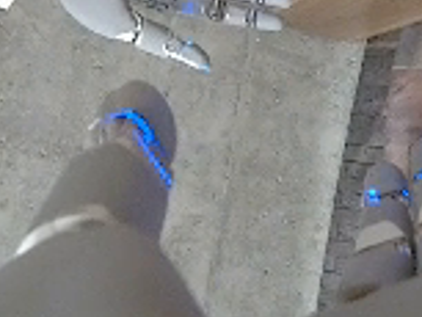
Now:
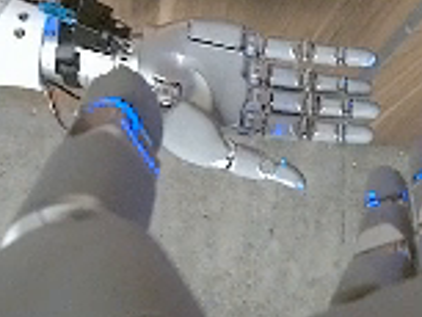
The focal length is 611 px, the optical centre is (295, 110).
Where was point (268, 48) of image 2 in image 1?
out of view
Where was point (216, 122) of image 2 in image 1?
out of view
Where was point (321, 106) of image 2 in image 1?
out of view
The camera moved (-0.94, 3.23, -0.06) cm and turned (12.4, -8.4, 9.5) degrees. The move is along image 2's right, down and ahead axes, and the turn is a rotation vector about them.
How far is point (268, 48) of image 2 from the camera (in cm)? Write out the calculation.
Match in image 1: out of view, so can't triangulate
Depth ≈ 56.8 cm
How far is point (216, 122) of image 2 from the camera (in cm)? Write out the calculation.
Match in image 1: out of view, so can't triangulate
Depth ≈ 54.0 cm
